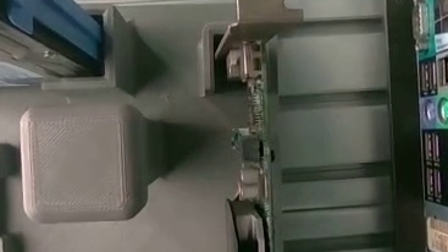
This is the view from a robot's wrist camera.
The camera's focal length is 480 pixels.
> I'm curious how wide the holder at pixel (82, 162) is. Tell me briefly.
I'd estimate 3.0 cm.
> In this picture, how far from the camera is the pale metal end bracket at pixel (259, 14)? Tell me briefly.
The depth is 13.6 cm.
